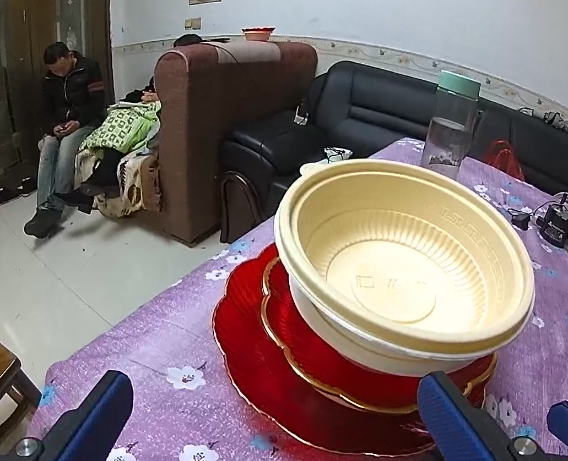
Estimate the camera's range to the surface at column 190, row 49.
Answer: About 1.13 m.
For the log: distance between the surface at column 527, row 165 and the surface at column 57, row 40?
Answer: About 3.40 m.
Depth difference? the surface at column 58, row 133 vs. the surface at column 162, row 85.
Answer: About 0.53 m.
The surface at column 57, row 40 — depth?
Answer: About 2.08 m.
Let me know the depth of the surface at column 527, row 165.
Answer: About 1.24 m.
